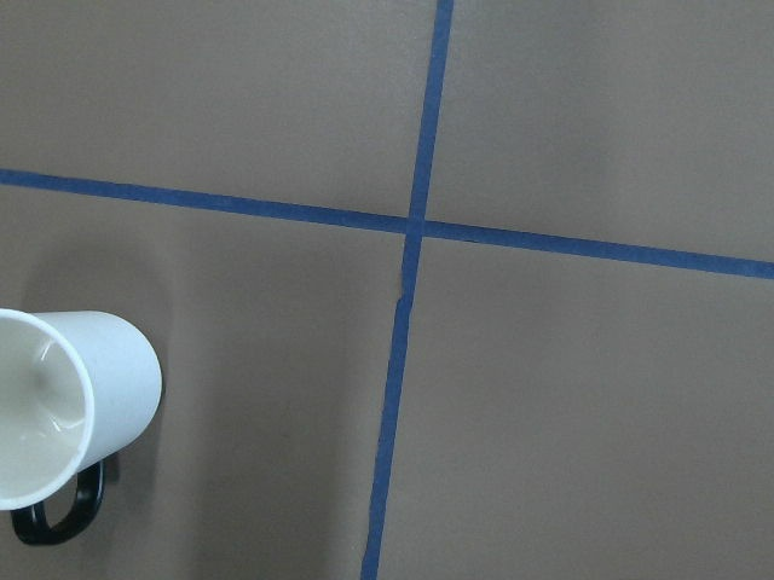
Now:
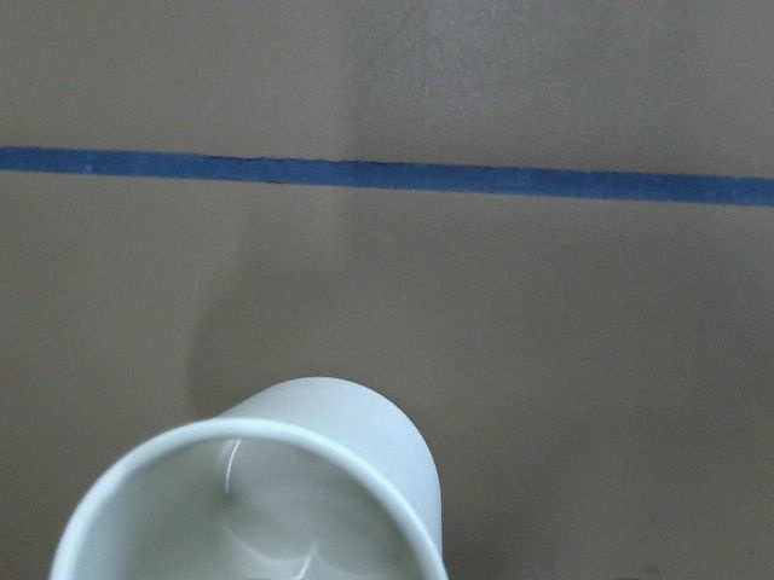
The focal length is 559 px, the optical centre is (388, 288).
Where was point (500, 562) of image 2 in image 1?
[199, 429]
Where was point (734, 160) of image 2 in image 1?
[344, 202]
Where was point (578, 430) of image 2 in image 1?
[248, 353]
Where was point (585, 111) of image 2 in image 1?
[263, 167]
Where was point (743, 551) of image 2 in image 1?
[336, 427]
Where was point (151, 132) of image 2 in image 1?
[9, 158]
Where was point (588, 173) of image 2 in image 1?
[263, 203]
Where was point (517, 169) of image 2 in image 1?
[223, 198]
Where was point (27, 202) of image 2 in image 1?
out of view
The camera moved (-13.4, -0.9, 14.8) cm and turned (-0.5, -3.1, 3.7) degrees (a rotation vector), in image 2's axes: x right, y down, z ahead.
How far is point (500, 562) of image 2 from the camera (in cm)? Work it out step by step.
Match in image 1: (199, 429)
Lens distortion: small
Without the rotation = (199, 429) rotated by (0.5, 3.1, -3.7) degrees = (242, 432)
Parallax in x = 242 - 500 = -258 px
Pixels from centre = 242 - 388 = -146 px
Depth = (focal length * move right - pixels from centre * move ahead) / parallax = (559 * (-13.4) - (-146) * 14.8) / (-258) = (-7490.6 - (-2160.8)) / (-258) = -5329.8 / (-258) = 20.7 cm
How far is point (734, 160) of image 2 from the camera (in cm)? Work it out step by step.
Match in image 1: (344, 202)
Lens distortion: small
Without the rotation = (344, 202) rotated by (0.5, 3.1, -3.7) degrees = (369, 199)
Parallax in x = 369 - 734 = -365 px
Pixels from centre = 369 - 388 = -19 px
Depth = (focal length * move right - pixels from centre * move ahead) / parallax = (559 * (-13.4) - (-19) * 14.8) / (-365) = (-7490.6 - (-281.2)) / (-365) = -7209.4 / (-365) = 19.8 cm
